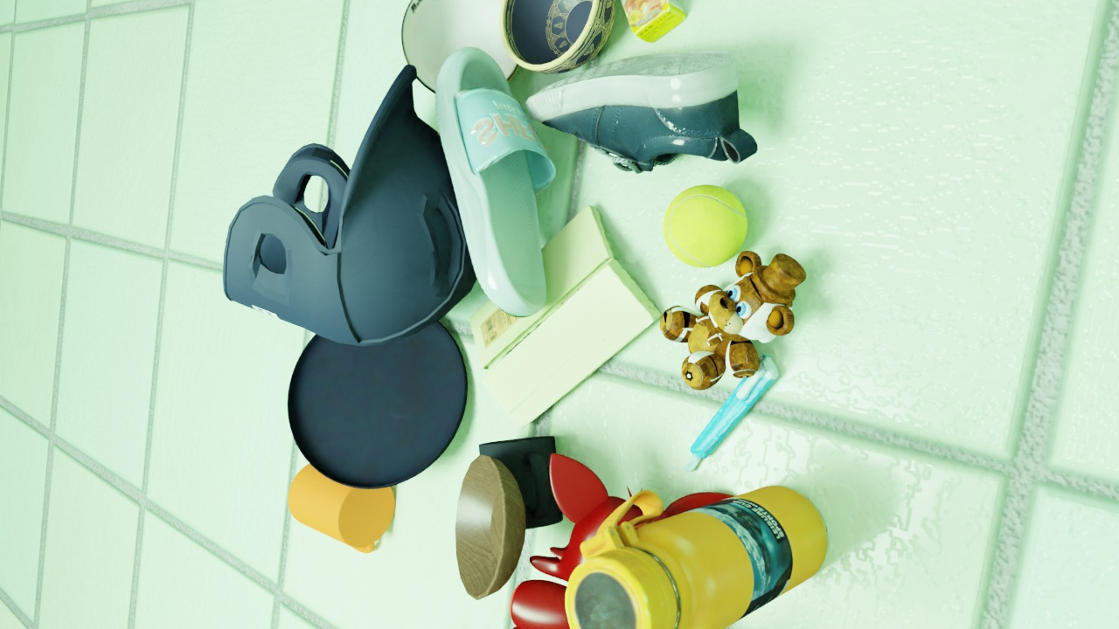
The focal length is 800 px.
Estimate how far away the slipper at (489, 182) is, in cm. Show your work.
Edges: (470, 47), (536, 313)
Physical span parallel to the image plane: about 24.4 cm
Span in pixels = sqrt((536 - 470)^2 + (313 - 47)^2) = 274 px
Distance from the camera = focal length * physical span / span in pixels = 800 * 24.4 / 274 = 71.2 cm
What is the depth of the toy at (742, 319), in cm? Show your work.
Edges: (681, 368), (805, 273)
Physical span parallel to the image plane: about 12.0 cm
Span in pixels = sqrt((805 - 681)^2 + (368 - 273)^2) = 156 px
Distance from the camera = focal length * physical span / span in pixels = 800 * 12.0 / 156 = 61.5 cm
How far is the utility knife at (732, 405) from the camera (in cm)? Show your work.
Edges: (775, 364), (685, 467)
Physical span parallel to the image plane: about 11.0 cm
Span in pixels = sqrt((775 - 685)^2 + (467 - 364)^2) = 137 px
Distance from the camera = focal length * physical span / span in pixels = 800 * 11.0 / 137 = 64.2 cm
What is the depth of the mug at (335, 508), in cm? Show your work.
Edges: (288, 492), (392, 521)
Physical span parallel to the image plane: about 12.4 cm
Span in pixels = sqrt((392 - 288)^2 + (521 - 492)^2) = 108 px
Distance from the camera = focal length * physical span / span in pixels = 800 * 12.4 / 108 = 91.9 cm
